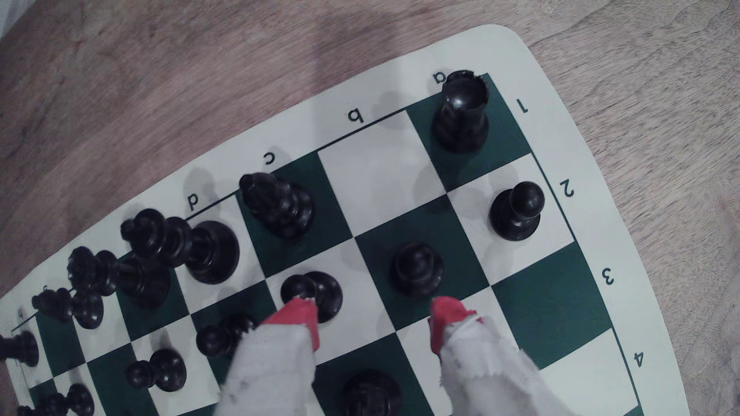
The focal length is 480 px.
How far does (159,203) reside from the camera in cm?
18.6

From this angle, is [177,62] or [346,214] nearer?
[346,214]

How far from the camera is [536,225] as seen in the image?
0.165m

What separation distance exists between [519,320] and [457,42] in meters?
0.115

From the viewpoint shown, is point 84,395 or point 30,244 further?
point 30,244

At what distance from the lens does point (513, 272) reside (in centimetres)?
16.8

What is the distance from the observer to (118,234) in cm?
18.6

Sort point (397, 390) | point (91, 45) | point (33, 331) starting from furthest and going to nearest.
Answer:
point (91, 45) > point (33, 331) > point (397, 390)

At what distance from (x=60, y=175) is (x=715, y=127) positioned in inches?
13.36

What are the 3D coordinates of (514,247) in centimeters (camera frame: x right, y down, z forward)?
(4.6, 1.1, 17.0)

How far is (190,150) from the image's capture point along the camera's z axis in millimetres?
191

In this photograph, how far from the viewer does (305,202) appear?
0.173 metres

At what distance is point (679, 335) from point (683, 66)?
0.128 metres

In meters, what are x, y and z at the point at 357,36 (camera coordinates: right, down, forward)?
(-0.014, -0.079, 0.193)

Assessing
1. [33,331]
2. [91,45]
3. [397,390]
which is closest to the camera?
[397,390]

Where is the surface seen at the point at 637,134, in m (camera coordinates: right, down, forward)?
(0.106, -0.035, 0.174)

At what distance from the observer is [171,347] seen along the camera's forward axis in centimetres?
17.4

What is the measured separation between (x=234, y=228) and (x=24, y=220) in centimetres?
15.7

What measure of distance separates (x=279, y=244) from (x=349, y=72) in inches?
3.00

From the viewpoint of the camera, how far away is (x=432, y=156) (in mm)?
179

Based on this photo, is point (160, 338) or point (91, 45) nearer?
point (160, 338)

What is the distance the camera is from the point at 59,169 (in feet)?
0.653

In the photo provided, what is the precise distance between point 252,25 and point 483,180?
129mm
